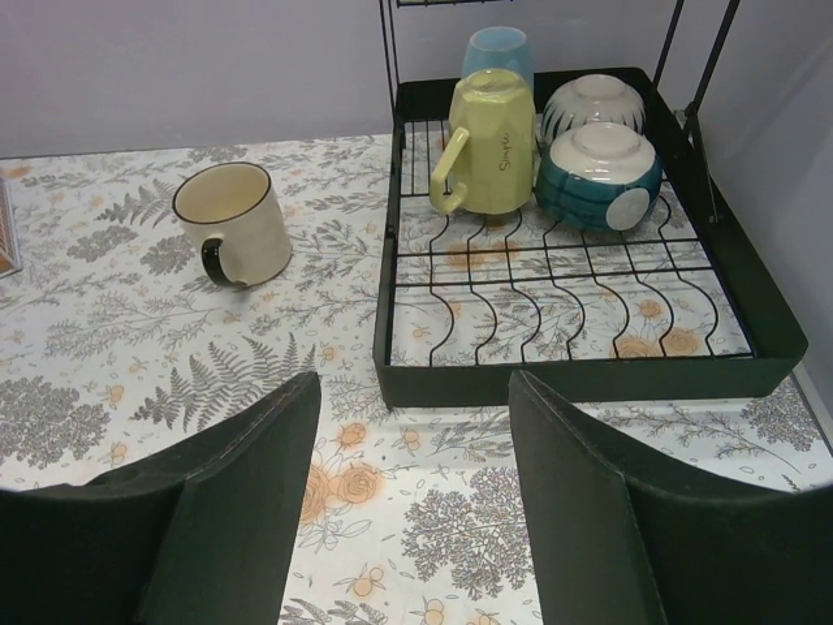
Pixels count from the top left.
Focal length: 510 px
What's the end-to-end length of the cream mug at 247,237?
11.6 centimetres.
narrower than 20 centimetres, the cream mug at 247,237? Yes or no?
Yes.
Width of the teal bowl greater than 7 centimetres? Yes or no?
Yes.
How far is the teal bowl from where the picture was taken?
44.1 centimetres.
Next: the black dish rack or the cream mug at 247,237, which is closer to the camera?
The black dish rack.
